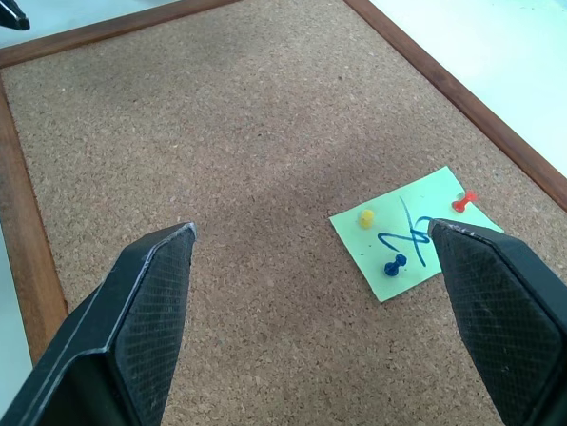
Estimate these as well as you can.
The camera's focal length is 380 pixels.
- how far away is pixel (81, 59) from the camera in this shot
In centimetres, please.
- 26.1 cm
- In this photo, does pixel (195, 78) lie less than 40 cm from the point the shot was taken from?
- yes
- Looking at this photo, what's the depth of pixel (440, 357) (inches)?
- 6.7 in
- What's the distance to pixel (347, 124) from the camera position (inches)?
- 9.5 in
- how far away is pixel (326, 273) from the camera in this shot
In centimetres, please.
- 19.0 cm
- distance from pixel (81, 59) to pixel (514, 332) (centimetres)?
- 29.8 cm
